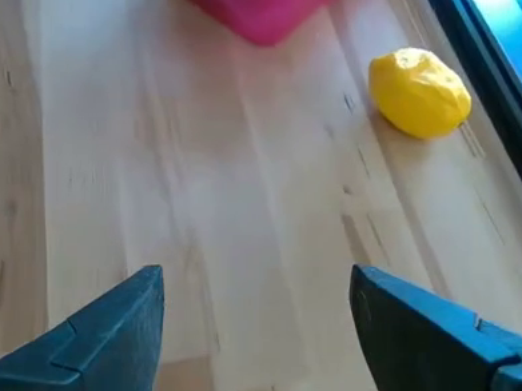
how long is the lemon at (x=419, y=94) actually, not in the image
I need it in metres. -> approximately 0.067 meters
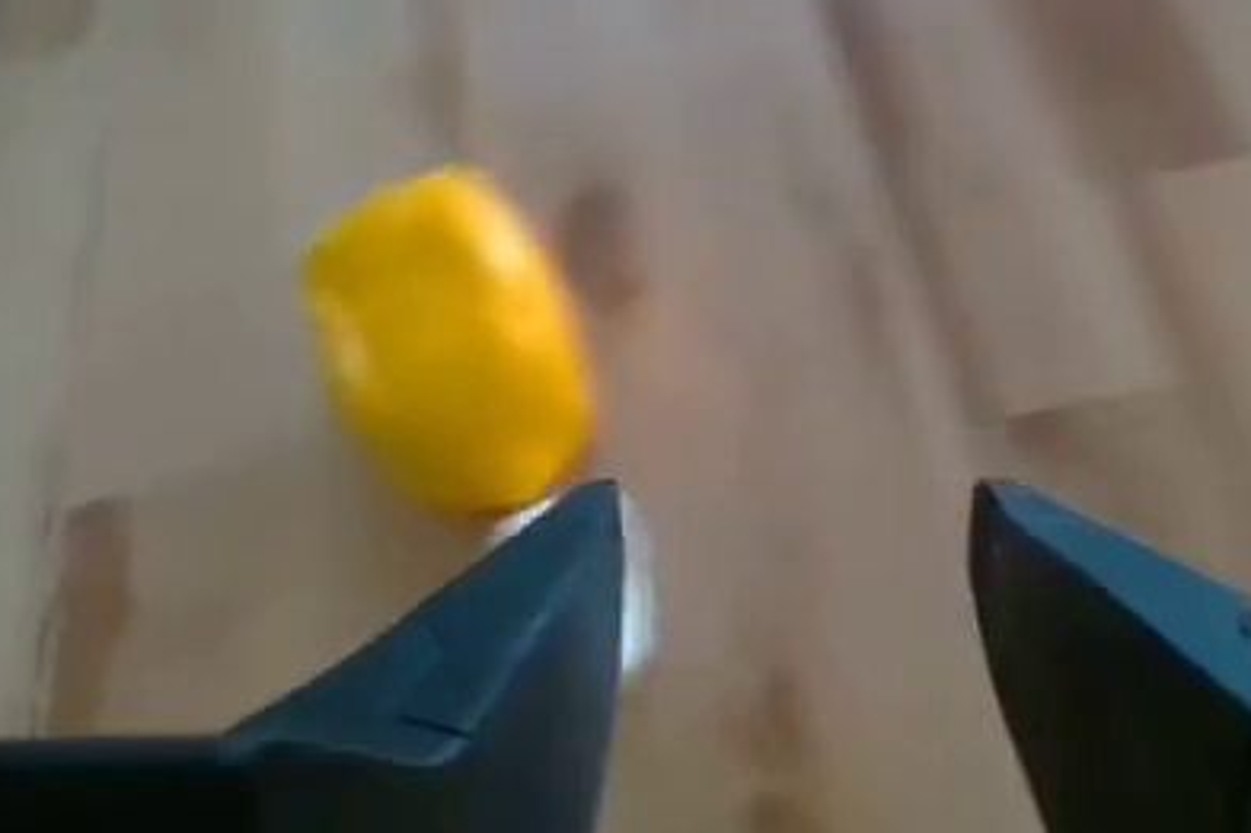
how long is the yellow lemon at (x=432, y=285) actually, not in the image
I need it in metres. -> approximately 0.061 meters
